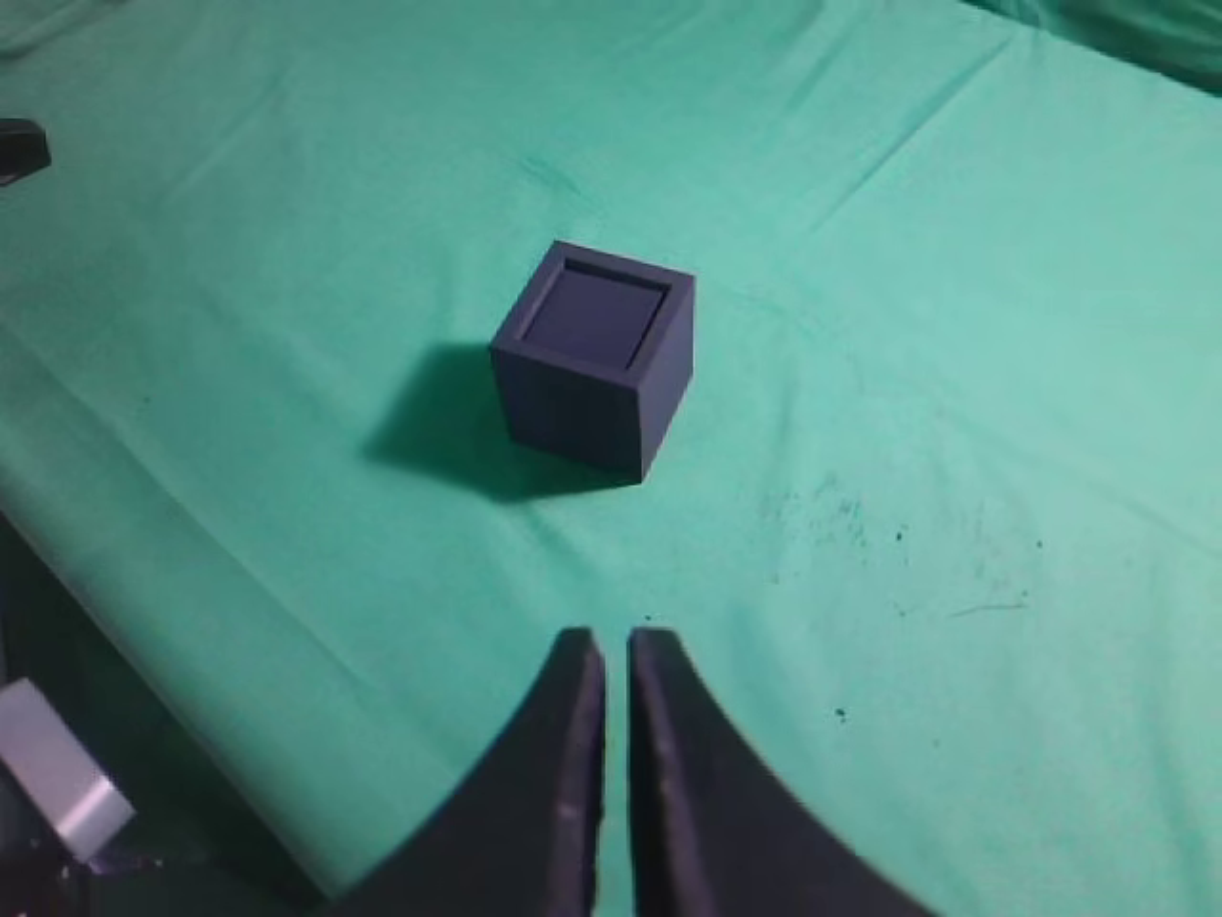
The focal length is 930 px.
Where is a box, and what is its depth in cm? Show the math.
Pixel: (575, 409)
Edges: (557, 455), (628, 259)
Size in the image = √((628 − 557)² + (455 − 259)²) = 208 px
Real size ≈ 11.2 cm
Depth = focal length × real size / size in the image = 930 × 11.2 / 208 = 50.1 cm
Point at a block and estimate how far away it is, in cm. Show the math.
Pixel: (594, 318)
Edges: (560, 452), (625, 259)
Size in the image = √((625 − 560)² + (452 − 259)²) = 204 px
Real size ≈ 10.9 cm
Depth = focal length × real size / size in the image = 930 × 10.9 / 204 = 49.7 cm
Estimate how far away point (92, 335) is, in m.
0.595
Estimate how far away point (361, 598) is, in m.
0.472
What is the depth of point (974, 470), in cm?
50.1
